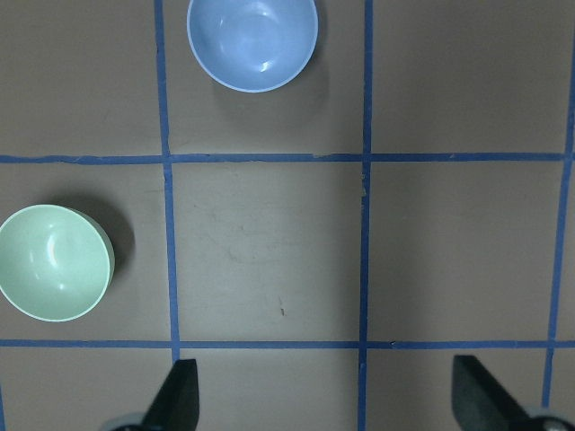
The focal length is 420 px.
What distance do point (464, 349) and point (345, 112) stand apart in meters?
0.34

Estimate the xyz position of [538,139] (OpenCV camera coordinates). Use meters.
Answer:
(0.296, -0.093, 0.495)

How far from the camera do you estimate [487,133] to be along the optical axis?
49.5 centimetres

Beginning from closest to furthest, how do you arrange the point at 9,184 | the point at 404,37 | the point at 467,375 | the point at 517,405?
1. the point at 517,405
2. the point at 467,375
3. the point at 404,37
4. the point at 9,184

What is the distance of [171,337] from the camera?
0.54 meters

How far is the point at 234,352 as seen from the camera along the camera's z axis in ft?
1.77

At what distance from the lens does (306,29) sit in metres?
0.44

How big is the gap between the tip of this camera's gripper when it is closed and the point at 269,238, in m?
0.36

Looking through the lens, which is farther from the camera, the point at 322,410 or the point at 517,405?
the point at 322,410

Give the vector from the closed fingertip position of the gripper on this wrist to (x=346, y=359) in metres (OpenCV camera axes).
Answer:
(0.061, 0.127, 0.379)

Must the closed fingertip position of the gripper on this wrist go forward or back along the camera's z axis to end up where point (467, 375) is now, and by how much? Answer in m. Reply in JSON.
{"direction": "back", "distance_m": 0.028}

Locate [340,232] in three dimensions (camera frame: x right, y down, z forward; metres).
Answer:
(0.063, 0.018, 0.516)

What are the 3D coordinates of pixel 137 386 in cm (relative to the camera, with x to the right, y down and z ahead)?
(-20.1, 22.4, 54.9)

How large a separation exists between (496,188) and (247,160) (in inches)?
11.94

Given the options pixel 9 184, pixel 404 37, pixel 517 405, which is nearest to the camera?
pixel 517 405

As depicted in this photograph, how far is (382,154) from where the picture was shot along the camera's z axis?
501 millimetres

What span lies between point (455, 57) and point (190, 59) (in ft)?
1.02

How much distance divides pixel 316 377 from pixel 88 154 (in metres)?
0.40

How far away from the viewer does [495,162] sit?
50.0cm

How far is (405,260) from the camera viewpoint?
0.52 metres

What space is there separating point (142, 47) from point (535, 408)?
67.2 centimetres

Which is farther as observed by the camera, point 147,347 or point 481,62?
point 147,347

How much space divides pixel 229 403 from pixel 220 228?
0.23 meters

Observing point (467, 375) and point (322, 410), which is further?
point (322, 410)

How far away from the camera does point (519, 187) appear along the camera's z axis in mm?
504

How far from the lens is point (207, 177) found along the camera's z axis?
0.51 m

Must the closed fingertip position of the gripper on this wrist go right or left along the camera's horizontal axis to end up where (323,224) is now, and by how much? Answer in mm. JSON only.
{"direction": "right", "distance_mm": 30}
